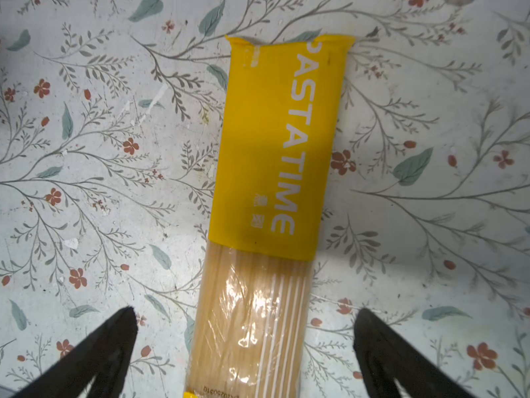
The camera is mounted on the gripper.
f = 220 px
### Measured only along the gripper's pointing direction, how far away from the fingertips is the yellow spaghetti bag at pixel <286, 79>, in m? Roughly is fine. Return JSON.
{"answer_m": 0.11}

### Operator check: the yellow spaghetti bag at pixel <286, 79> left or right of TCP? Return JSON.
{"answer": "right"}

